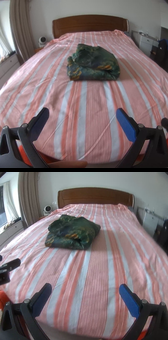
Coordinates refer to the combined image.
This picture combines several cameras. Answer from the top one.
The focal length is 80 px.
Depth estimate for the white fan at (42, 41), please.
about 65.1 inches
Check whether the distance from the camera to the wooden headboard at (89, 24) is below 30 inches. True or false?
false
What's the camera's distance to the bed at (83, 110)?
about 10.4 inches
